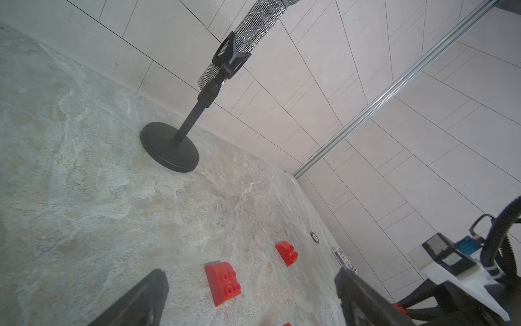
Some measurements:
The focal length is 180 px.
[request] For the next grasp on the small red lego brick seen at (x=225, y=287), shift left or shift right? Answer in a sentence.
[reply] The side of the gripper that the small red lego brick seen at (x=225, y=287) is on is the left.
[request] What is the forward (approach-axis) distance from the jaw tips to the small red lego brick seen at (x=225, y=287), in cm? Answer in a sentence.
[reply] Only counting the approach direction, the small red lego brick seen at (x=225, y=287) is forward of the fingertip plane by 8 centimetres.
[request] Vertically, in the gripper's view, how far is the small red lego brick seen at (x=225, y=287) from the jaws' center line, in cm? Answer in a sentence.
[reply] For the arm to point straight at the small red lego brick seen at (x=225, y=287), its up/down shift in the gripper's own frame is 13 centimetres down.
